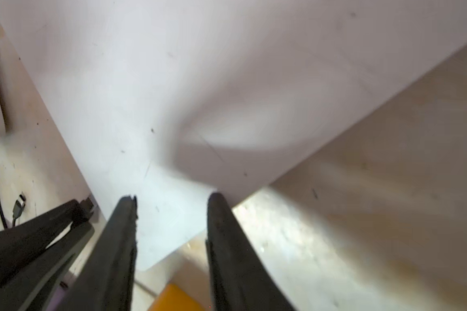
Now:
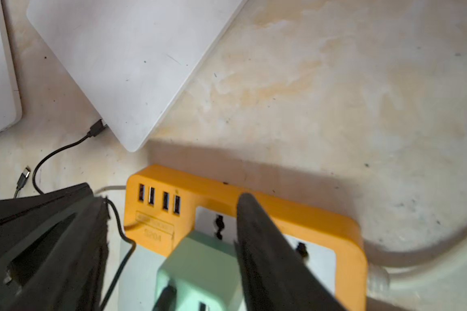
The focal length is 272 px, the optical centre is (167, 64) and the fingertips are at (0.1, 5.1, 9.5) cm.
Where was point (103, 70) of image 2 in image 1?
[85, 117]
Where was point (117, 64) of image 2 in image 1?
[105, 116]
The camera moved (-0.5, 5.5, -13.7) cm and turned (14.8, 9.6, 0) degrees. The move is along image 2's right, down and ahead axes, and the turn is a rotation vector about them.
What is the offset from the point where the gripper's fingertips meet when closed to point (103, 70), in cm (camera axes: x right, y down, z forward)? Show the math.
Match in image 1: (85, 117)
Lens distortion: small
Without the rotation = (85, 117) rotated by (-14.8, -9.6, 0) degrees = (21, 203)
Disparity in y = 203 - 70 = 133 px
Pixels from centre = 203 - 64 = 139 px
Depth = (focal length × move down - pixels from centre × move ahead) / disparity = (272 × 5.5 - 139 × (-13.7)) / 133 = (1496 - (-1904.3)) / 133 = 3400.3 / 133 = 25.6 cm
Right of the camera = (x - centre x) × depth / focal length = (103 - 167) × 25.6 / 272 = -6.0 cm
Down from the camera = (y - centre y) × depth / focal length = (70 - 64) × 25.6 / 272 = 0.6 cm
From the fingertips = (right, down, depth) - fingertips = (-6.0, 0.6, 25.6) - (0.1, 5.1, 9.5) = (-6.1, -4.5, 16.1) cm
Would closing now pinch that exact spot? no
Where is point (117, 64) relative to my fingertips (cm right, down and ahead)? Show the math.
Match in image 1: (105, 116)
Lens distortion: small
Without the rotation = (105, 116) rotated by (-14.8, -9.6, 0) degrees = (46, 200)
Disparity in y = 200 - 64 = 136 px
Pixels from centre = 200 - 64 = 136 px
Depth = (focal length × move down - pixels from centre × move ahead) / disparity = (272 × 5.5 - 136 × (-13.7)) / 136 = (1496 - (-1863.2)) / 136 = 3359.2 / 136 = 24.7 cm
Right of the camera = (x - centre x) × depth / focal length = (117 - 167) × 24.7 / 272 = -4.5 cm
Down from the camera = (y - centre y) × depth / focal length = (64 - 64) × 24.7 / 272 = 0.0 cm
From the fingertips = (right, down, depth) - fingertips = (-4.5, 0.0, 24.7) - (0.1, 5.1, 9.5) = (-4.6, -5.1, 15.2) cm
Would closing now pinch that exact spot? no
